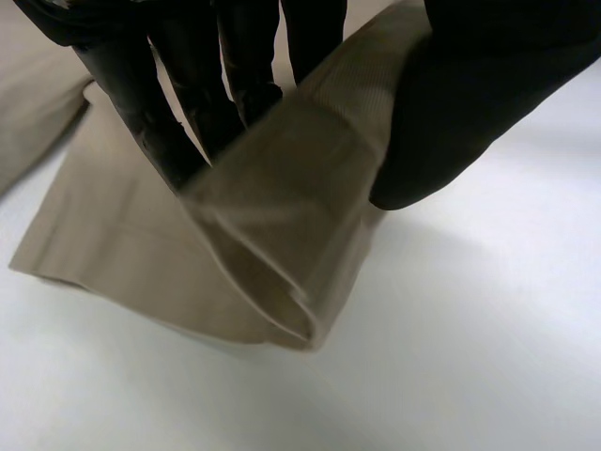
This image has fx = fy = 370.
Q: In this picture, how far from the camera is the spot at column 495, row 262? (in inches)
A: Close to 7.6 in.
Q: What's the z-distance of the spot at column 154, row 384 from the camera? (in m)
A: Close to 0.198 m.
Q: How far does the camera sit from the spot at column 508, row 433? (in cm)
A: About 16.7 cm.
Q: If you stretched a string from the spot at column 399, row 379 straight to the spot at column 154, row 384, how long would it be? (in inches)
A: My estimate is 5.1 in.
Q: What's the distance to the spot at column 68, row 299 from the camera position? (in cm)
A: Roughly 22.0 cm from the viewpoint.
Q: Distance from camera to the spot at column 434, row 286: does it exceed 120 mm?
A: yes
